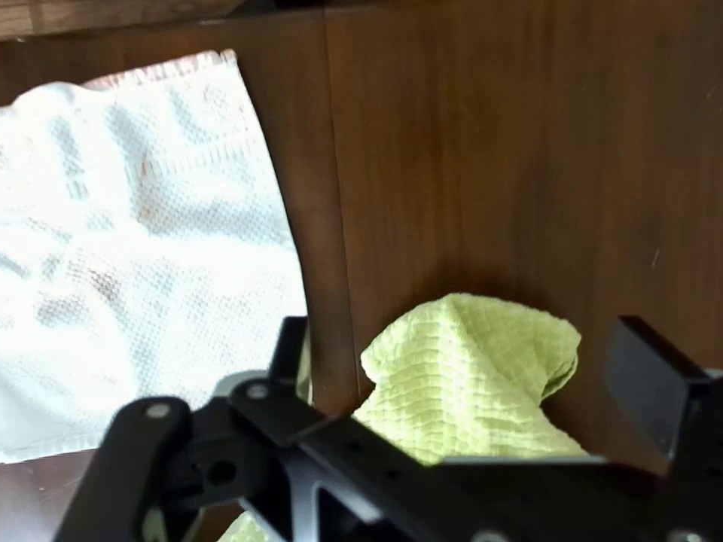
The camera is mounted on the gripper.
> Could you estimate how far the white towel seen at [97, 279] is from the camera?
42.3 cm
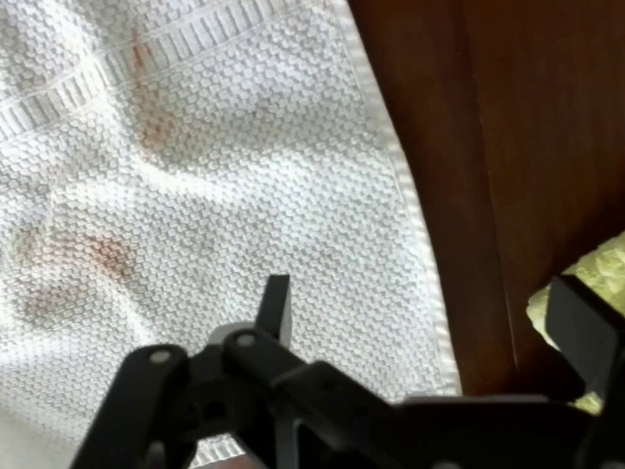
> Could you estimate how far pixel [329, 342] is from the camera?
24.9 cm
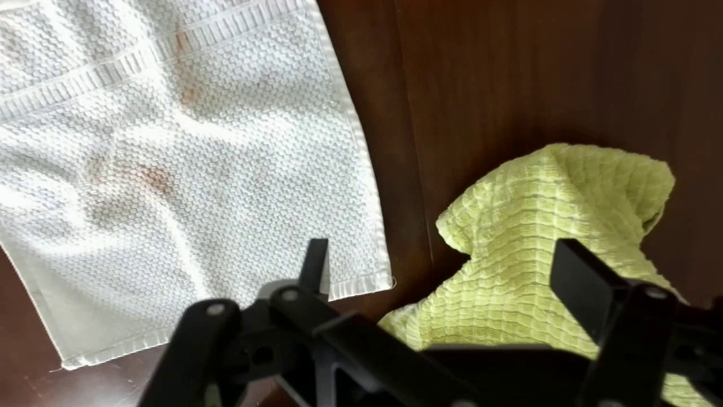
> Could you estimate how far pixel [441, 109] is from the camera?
28.1 cm
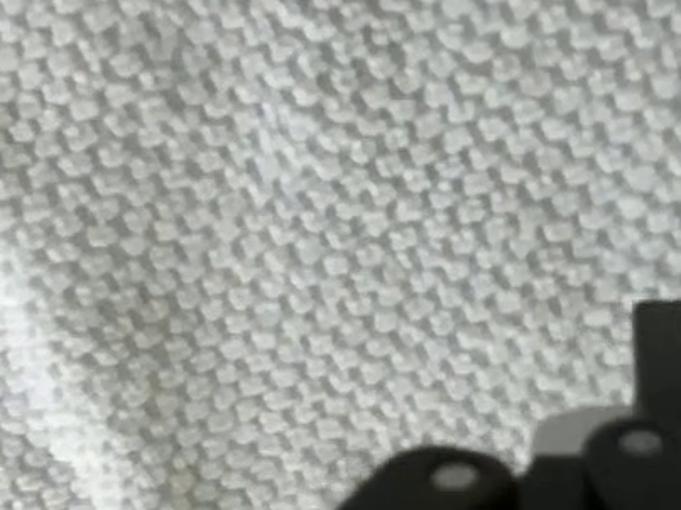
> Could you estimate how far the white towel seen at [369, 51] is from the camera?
17.8 cm
